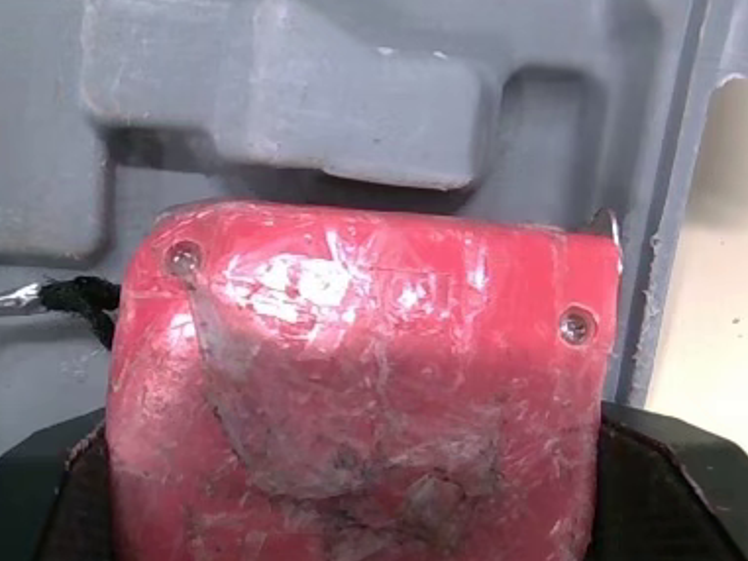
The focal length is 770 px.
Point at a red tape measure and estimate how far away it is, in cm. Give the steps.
Location: (356, 481)
Endpoints: (110, 436), (594, 484)
Size in pixels = sqrt((594 - 110)^2 + (484 - 436)^2) = 486 px
Real size: about 5.4 cm
Distance = focal length * real size / size in pixels = 770 * 5.4 / 486 = 8.6 cm
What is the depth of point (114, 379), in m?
0.09
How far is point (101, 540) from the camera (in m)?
0.08
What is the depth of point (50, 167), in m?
0.10
